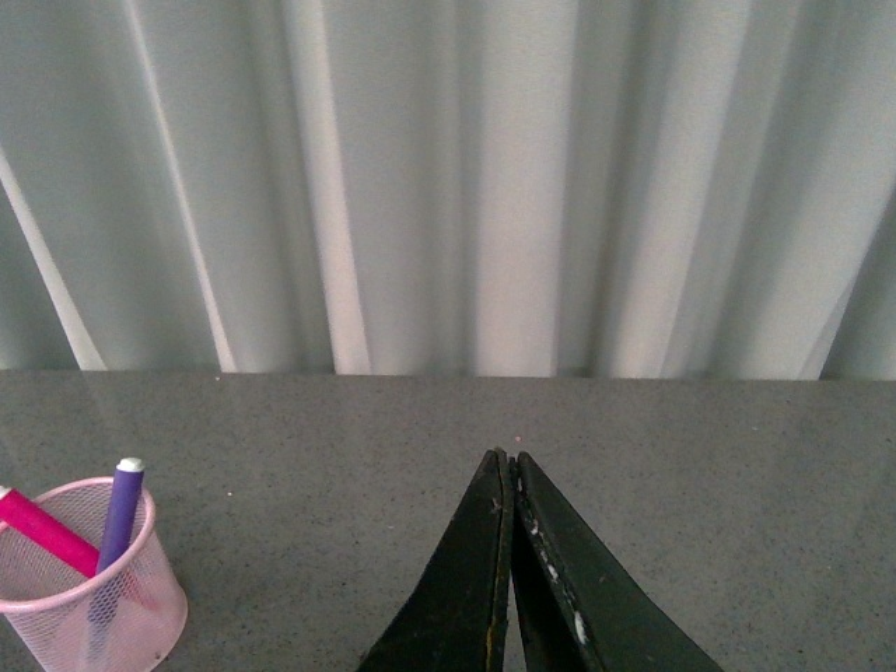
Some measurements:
<question>The pink cup - right of the hand or not?</question>
<answer>no</answer>
<question>What planar nudge makes the fingers point straight at the pink pen, in centimeters?</question>
<answer>Lining up the fingers on the pink pen means moving them 24.3 cm left and 16.2 cm down.</answer>
<question>In the wrist camera, up or down from the end effector centerline, how far is the pink cup, in centimeters?</question>
<answer>According to the wrist camera, the pink cup sits relative to the claw's center line at 21.8 cm down.</answer>
<question>For this image, determine the depth of the pink cup. Measure in centimeters.</question>
<answer>The distance from the camera to the pink cup comes out to 30.6 cm.</answer>
